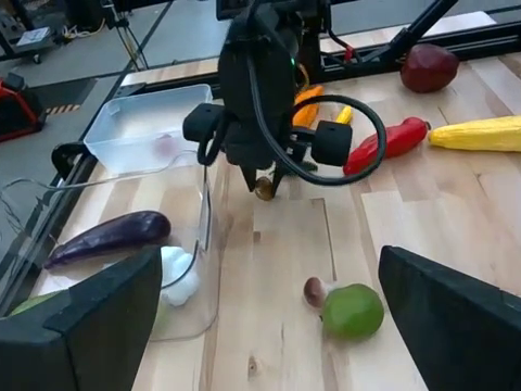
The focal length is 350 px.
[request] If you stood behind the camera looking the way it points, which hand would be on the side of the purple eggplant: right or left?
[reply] left
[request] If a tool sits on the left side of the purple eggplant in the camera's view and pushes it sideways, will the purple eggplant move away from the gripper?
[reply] no
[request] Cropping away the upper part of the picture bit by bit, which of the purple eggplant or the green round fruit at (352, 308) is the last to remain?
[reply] the green round fruit
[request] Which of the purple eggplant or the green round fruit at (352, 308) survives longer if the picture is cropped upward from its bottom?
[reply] the purple eggplant
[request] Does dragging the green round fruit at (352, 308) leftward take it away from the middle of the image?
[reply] no
